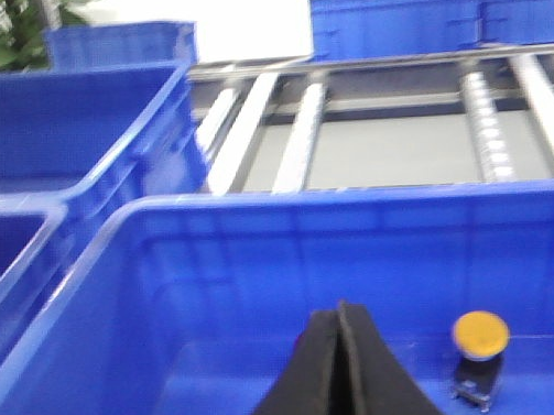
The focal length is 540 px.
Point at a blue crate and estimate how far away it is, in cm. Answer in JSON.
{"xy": [427, 20], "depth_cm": 137.5}
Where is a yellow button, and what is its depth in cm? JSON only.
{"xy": [481, 335], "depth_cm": 40.2}
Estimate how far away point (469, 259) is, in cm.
44.5
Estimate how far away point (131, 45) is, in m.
1.759
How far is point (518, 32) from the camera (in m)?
1.681
